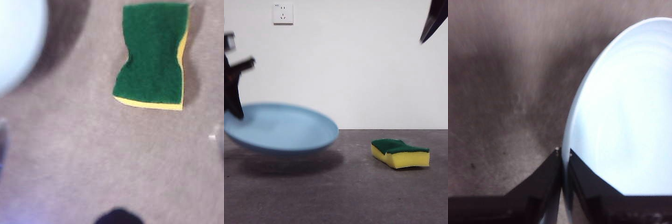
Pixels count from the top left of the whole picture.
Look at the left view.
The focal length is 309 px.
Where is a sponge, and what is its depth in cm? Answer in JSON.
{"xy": [153, 55], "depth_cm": 29.8}
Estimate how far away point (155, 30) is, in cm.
30.1
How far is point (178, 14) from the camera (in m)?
0.300
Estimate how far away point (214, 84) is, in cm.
30.1
